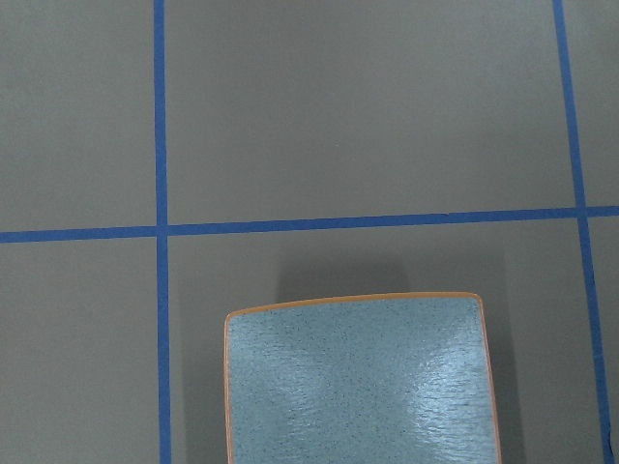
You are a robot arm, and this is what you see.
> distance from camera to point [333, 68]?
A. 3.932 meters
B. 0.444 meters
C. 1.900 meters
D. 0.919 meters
B
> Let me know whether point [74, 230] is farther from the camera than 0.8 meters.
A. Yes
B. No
B
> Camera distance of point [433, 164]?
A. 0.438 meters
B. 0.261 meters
A
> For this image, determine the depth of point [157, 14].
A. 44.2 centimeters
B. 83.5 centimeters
A
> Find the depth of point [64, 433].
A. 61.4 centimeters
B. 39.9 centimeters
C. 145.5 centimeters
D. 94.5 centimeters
B
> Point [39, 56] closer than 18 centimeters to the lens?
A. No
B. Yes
A
